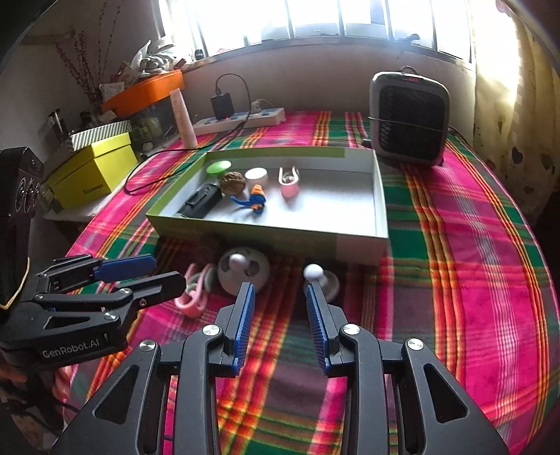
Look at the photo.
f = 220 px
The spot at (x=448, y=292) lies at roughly 13.2 cm from the camera.
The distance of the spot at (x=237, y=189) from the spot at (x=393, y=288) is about 19.6 cm.
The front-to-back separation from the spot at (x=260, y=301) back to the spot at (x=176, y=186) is 8.9 cm.
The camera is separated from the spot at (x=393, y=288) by 14.8 cm.
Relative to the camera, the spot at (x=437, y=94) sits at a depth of 17.3 cm.
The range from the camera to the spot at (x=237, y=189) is 24.8 cm.
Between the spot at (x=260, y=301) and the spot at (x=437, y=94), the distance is 31.5 cm.
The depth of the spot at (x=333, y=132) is 37.6 cm.
